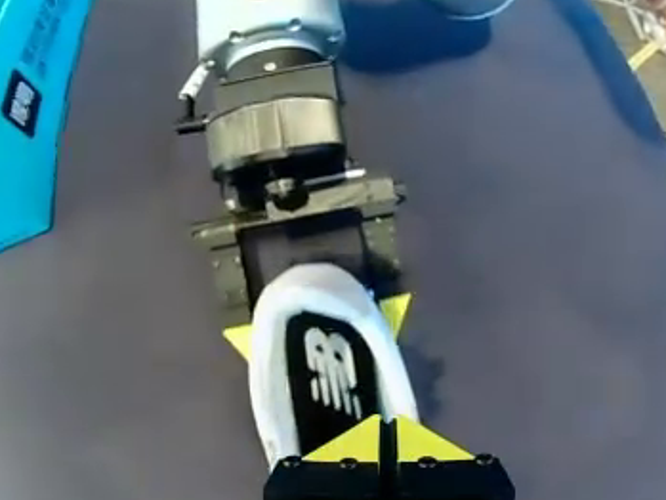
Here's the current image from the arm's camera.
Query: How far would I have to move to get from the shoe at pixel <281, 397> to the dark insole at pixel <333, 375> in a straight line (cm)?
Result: 4.6
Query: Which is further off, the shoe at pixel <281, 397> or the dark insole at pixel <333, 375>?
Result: dark insole
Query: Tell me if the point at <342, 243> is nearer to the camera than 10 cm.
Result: no
